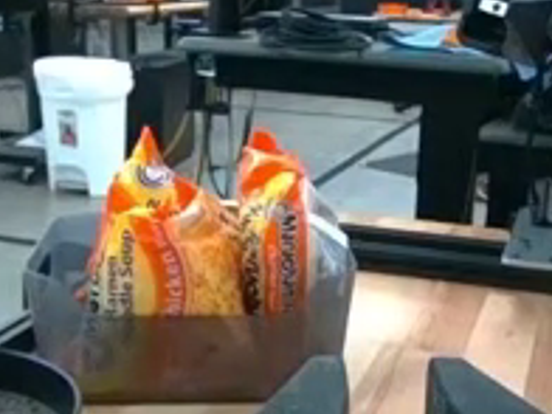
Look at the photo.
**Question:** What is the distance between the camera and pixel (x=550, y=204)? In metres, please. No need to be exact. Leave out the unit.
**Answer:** 0.86

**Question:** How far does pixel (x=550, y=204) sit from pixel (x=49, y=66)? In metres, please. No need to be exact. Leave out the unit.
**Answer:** 3.81

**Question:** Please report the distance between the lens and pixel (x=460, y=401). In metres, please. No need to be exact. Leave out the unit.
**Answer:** 0.09

